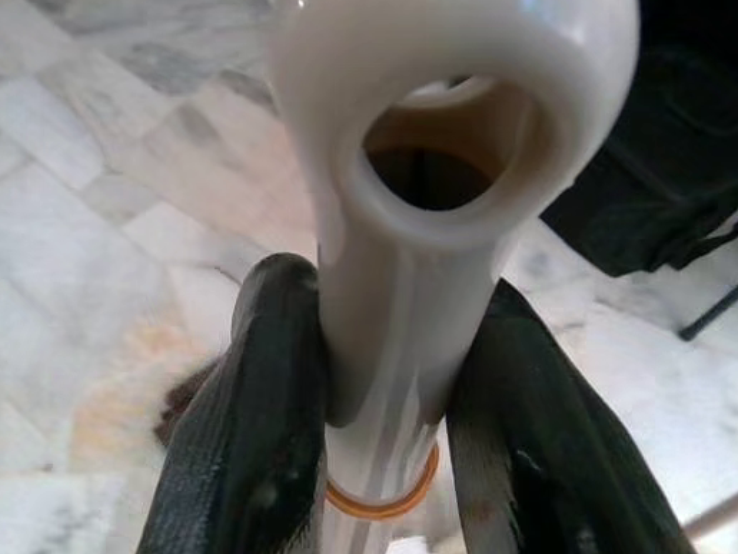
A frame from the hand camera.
far object the point at (x=376, y=337) vs the point at (x=125, y=367) = the point at (x=125, y=367)
the point at (x=125, y=367) distance from the point at (x=95, y=361) = 4.5 cm
the point at (x=163, y=264) distance from viewpoint = 94.7 cm
depth offset the point at (x=203, y=148) relative to the point at (x=95, y=361) = 27.5 cm
the point at (x=186, y=218) depth = 100.9 cm
the point at (x=185, y=193) camera range = 104.1 cm
Distance (the point at (x=163, y=264), the point at (x=203, y=148)) = 28.5 cm
